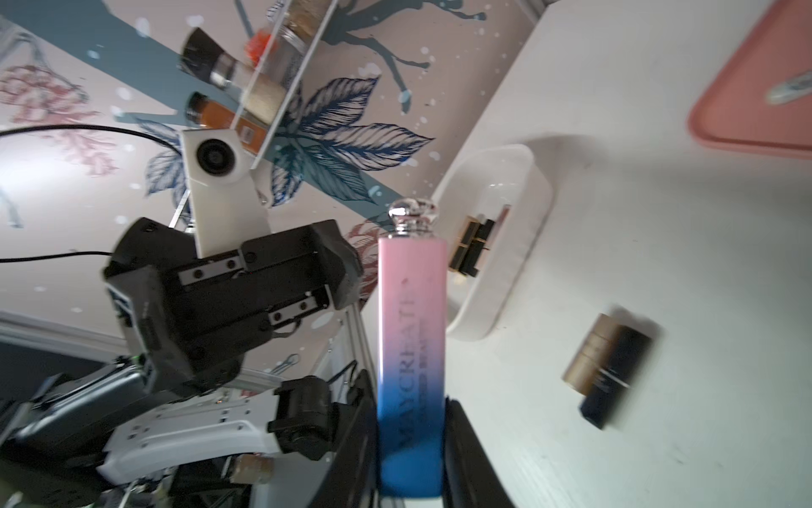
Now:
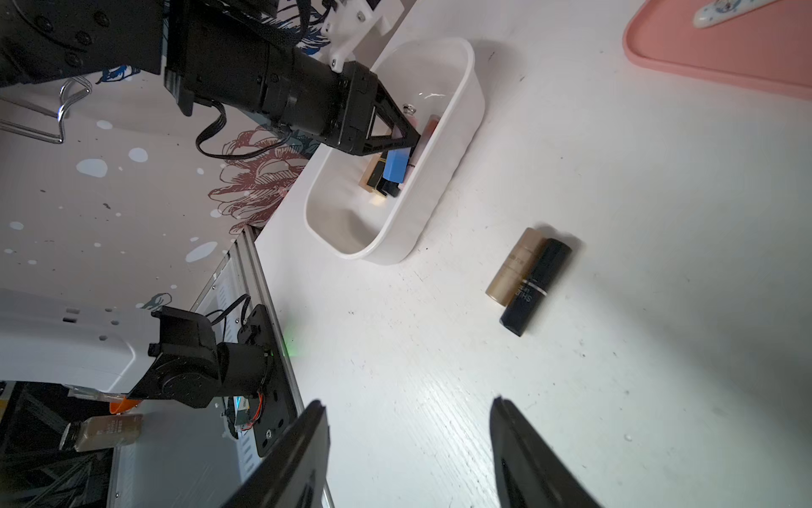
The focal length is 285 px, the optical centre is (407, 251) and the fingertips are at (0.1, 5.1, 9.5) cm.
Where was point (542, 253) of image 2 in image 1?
[619, 341]
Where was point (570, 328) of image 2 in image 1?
[661, 427]
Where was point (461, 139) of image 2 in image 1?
[530, 225]
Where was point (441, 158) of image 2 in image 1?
[512, 245]
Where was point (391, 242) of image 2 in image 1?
[470, 322]
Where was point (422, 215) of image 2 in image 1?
[498, 296]
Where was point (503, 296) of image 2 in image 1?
[580, 384]
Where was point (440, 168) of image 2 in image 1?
[511, 253]
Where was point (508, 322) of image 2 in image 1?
[588, 413]
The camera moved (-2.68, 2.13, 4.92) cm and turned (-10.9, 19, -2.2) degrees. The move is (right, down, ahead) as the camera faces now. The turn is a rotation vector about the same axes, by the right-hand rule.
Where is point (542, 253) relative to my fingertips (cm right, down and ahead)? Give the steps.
Same point in image 1: (619, 341)
Lens distortion: small
Without the rotation = (619, 341) rotated by (10.9, -19, 2.2) degrees = (491, 279)
Parallax in x = 491 - 542 = -51 px
Pixels from centre = 491 - 407 = 84 px
Depth = (focal length * move right - pixels from centre * move ahead) / parallax = (285 * (-2.68) - 84 * 4.92) / (-51) = (-763.8 - 413.28) / (-51) = -1177.08 / (-51) = 23.1 cm
Right of the camera = (x - centre x) * depth / focal length = (542 - 407) * 23.1 / 285 = 10.9 cm
Down from the camera = (y - centre y) * depth / focal length = (253 - 251) * 23.1 / 285 = 0.2 cm
From the fingertips = (right, down, depth) - fingertips = (10.9, 0.2, 23.1) - (0.1, 5.1, 9.5) = (10.8, -4.9, 13.6) cm
Would the fingertips close on that exact spot? no
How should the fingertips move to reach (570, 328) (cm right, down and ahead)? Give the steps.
Same point in image 1: (661, 427)
Lens distortion: small
Without the rotation = (661, 427) rotated by (10.9, -19, 2.2) degrees = (510, 341)
Parallax in x = 510 - 570 = -60 px
Pixels from centre = 510 - 407 = 103 px
Depth = (focal length * move right - pixels from centre * move ahead) / parallax = (285 * (-2.68) - 103 * 4.92) / (-60) = (-763.8 - 506.76) / (-60) = -1270.56 / (-60) = 21.2 cm
Right of the camera ≈ 12.1 cm
Down from the camera ≈ 5.4 cm
From the fingertips = (right, down, depth) - fingertips = (12.1, 5.4, 21.2) - (0.1, 5.1, 9.5) = (12.0, 0.3, 11.7) cm
Would the fingertips close on that exact spot? no
